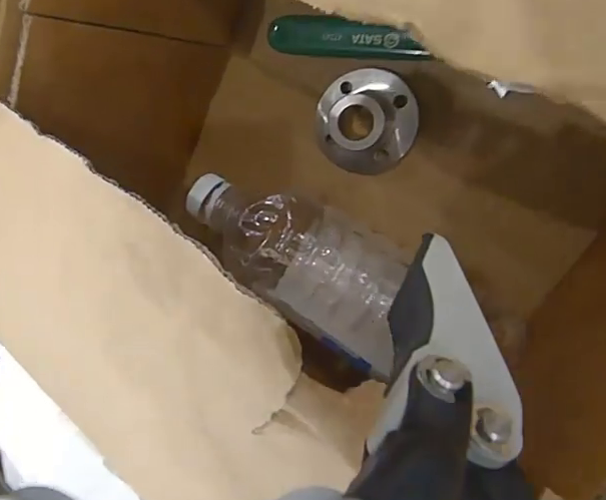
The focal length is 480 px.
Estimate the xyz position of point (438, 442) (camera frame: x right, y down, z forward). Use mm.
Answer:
(20, 30, 82)

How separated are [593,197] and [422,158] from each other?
3.05 inches

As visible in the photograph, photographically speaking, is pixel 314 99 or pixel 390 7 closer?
pixel 390 7

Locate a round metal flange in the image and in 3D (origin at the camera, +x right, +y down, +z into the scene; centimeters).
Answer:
(368,119), at (3.6, -7.4, 28.3)

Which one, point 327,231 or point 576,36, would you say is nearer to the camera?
point 576,36

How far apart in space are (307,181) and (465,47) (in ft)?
0.552

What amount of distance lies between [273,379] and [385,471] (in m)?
0.071

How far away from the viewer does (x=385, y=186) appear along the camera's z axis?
288 millimetres

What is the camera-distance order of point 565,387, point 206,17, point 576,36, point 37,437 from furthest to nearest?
point 37,437
point 206,17
point 565,387
point 576,36

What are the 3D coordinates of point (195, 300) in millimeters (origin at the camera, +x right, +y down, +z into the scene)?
(-34, 16, 153)

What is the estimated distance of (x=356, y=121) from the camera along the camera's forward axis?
0.285m

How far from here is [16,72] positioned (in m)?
0.178

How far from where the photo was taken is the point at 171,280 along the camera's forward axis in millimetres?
155

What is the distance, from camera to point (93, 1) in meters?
0.187

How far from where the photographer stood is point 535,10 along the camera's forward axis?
13.0 cm

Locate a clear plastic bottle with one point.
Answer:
[299,265]

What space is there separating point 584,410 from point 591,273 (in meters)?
0.092

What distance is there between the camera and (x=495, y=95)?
256 millimetres

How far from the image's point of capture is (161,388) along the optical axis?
17.0 centimetres
